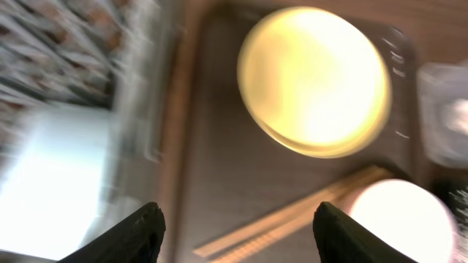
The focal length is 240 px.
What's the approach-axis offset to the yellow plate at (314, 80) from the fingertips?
23.1 centimeters
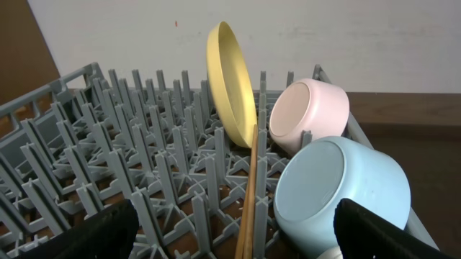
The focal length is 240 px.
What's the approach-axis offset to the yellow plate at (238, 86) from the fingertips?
31.8 centimeters
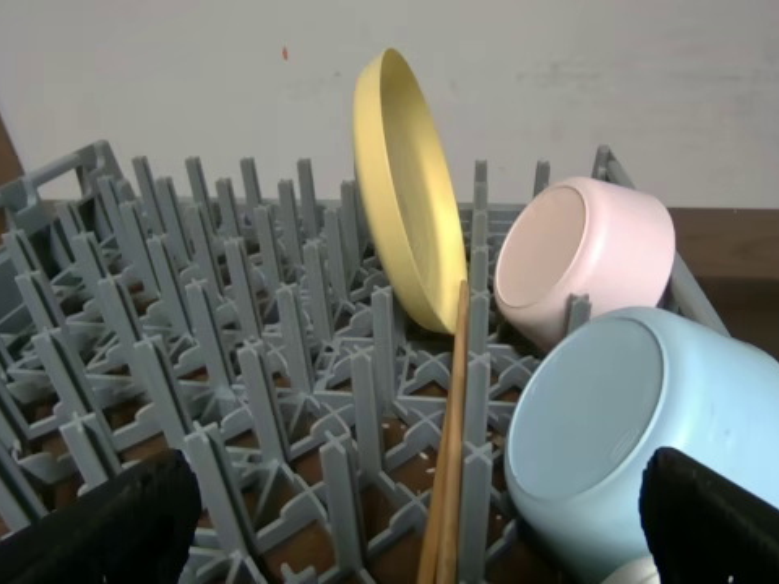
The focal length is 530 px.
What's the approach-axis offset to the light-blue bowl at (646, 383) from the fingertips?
8.0 centimeters
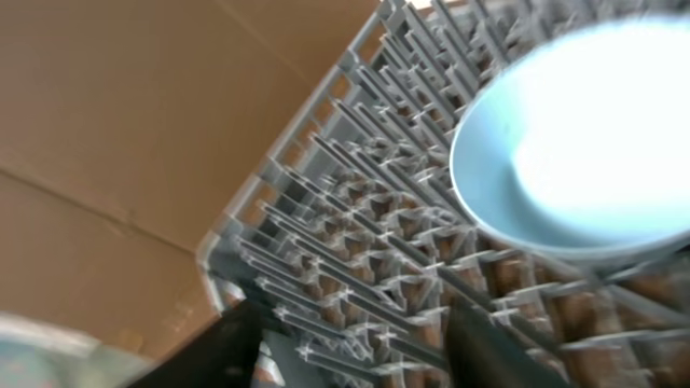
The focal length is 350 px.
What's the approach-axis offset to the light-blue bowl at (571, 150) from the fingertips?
12.2 centimeters
